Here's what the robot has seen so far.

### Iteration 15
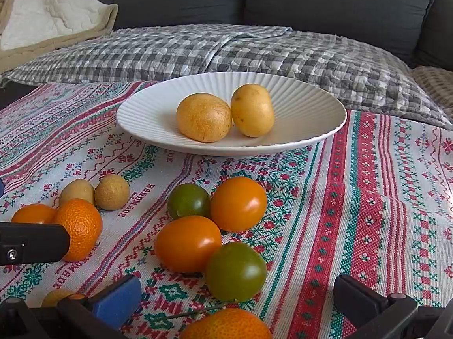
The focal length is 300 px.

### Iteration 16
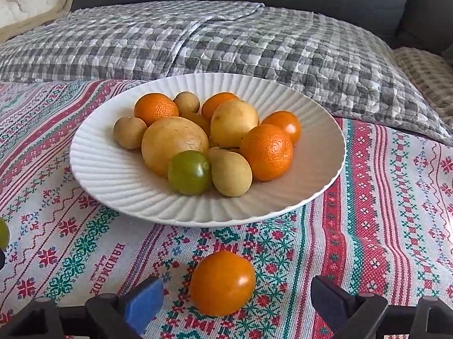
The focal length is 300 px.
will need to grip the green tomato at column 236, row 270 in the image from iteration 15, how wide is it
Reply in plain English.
Just about 3.0 cm.
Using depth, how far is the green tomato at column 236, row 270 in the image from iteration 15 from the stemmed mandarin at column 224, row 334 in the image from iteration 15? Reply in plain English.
About 4.1 cm, straight-line.
